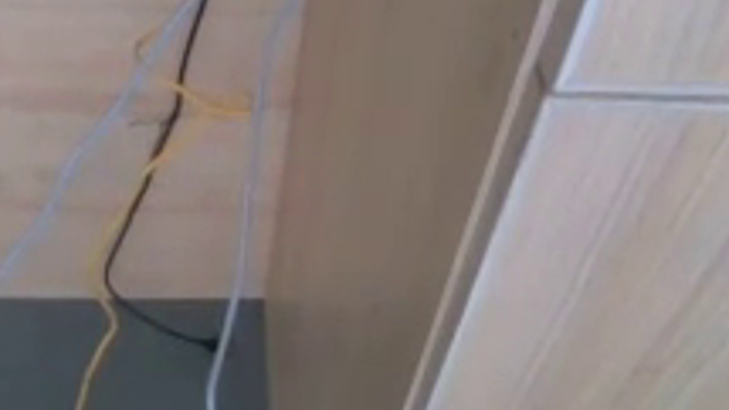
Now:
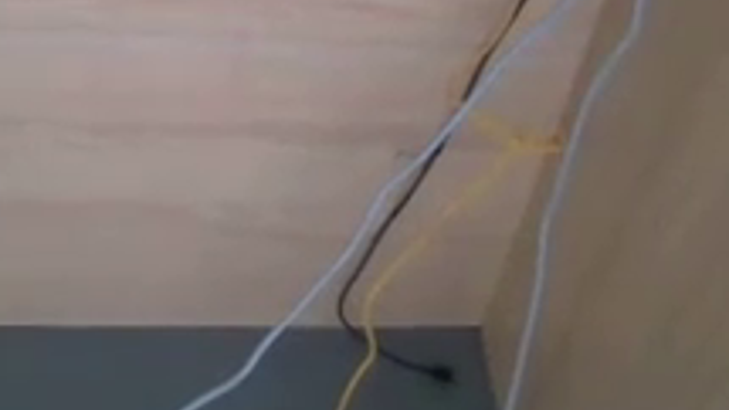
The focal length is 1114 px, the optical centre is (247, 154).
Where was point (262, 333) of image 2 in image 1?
[36, 304]
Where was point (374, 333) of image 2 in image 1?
[149, 305]
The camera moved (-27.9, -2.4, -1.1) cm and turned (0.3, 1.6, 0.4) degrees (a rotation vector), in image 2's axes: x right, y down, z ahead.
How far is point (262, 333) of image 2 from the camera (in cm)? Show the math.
Match in image 1: (36, 304)
Lens distortion: small
With the camera's turn undone = (36, 304) rotated by (-0.3, -1.6, -0.4) degrees = (5, 312)
Disparity in x = 5 - 262 = -257 px
Pixels from centre = 5 - 247 = -242 px
Depth = (focal length * move right - pixels from centre * move ahead) / disparity = (1114 * (-27.9) - (-242) * (-1.1)) / (-257) = (-31080.6 - 266.2) / (-257) = -31346.8 / (-257) = 122.0 cm
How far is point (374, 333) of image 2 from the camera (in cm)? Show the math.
Match in image 1: (149, 305)
Lens distortion: small
With the camera's turn undone = (149, 305) rotated by (-0.3, -1.6, -0.4) degrees = (119, 312)
Disparity in x = 119 - 374 = -255 px
Pixels from centre = 119 - 247 = -128 px
Depth = (focal length * move right - pixels from centre * move ahead) / disparity = (1114 * (-27.9) - (-128) * (-1.1)) / (-255) = (-31080.6 - 140.8) / (-255) = -31221.4 / (-255) = 122.4 cm
